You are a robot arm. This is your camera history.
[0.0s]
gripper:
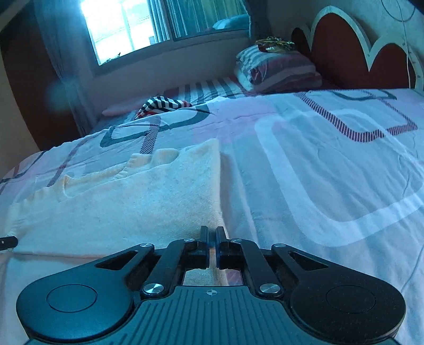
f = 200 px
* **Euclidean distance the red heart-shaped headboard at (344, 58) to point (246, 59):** 738 mm
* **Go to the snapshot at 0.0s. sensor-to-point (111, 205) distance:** 222 mm
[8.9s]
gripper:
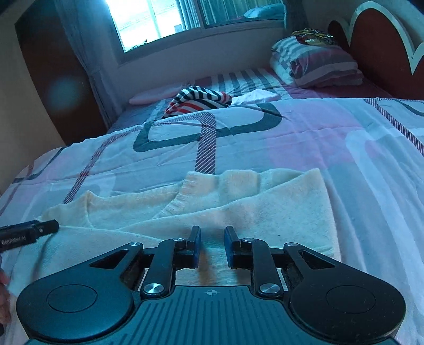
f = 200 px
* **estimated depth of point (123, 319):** 40 mm
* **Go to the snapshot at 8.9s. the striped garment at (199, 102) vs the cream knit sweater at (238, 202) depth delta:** 562 mm
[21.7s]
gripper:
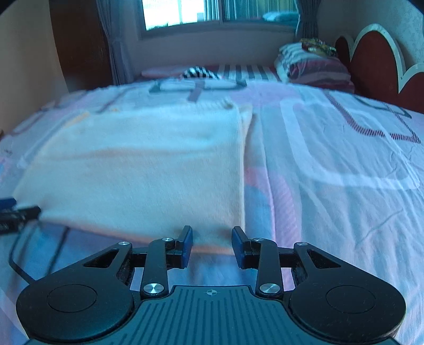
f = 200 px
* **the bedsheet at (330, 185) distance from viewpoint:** 196 mm
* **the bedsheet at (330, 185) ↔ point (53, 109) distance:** 792 mm
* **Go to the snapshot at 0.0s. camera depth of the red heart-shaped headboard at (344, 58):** 858 mm
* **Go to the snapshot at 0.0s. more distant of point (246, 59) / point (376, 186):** Point (246, 59)
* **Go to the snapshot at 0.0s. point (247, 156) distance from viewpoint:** 246 mm
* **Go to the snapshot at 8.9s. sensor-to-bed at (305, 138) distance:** 230 mm
